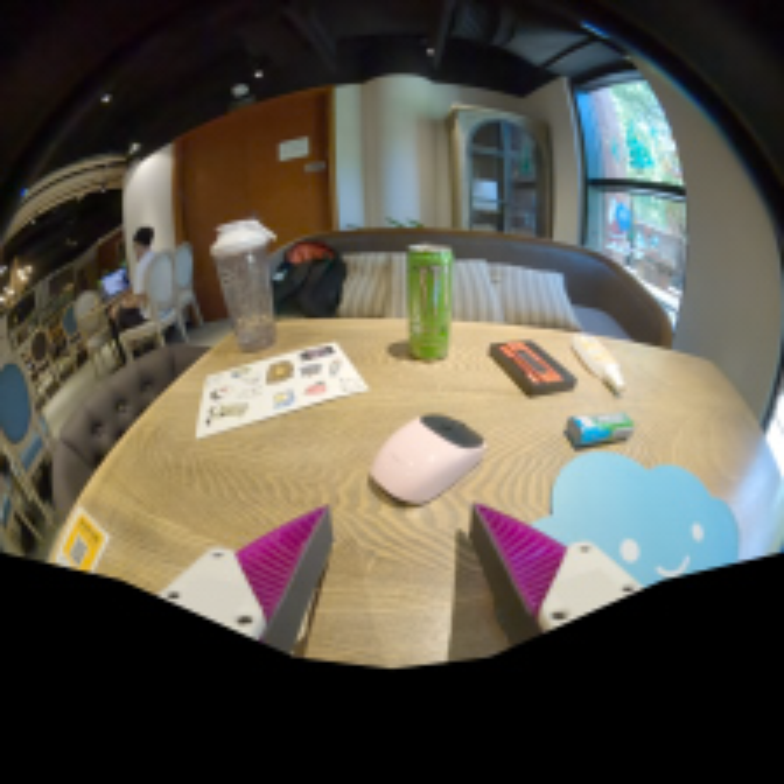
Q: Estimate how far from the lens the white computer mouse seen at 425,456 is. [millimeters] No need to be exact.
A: 229 mm
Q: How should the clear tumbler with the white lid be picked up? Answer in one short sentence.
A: Grip it gently around the middle of its body and keep it upright.
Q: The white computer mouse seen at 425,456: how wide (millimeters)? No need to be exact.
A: 62 mm
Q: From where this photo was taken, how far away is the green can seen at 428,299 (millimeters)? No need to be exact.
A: 366 mm
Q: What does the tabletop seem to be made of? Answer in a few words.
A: Light brown wood
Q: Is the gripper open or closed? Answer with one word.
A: Open
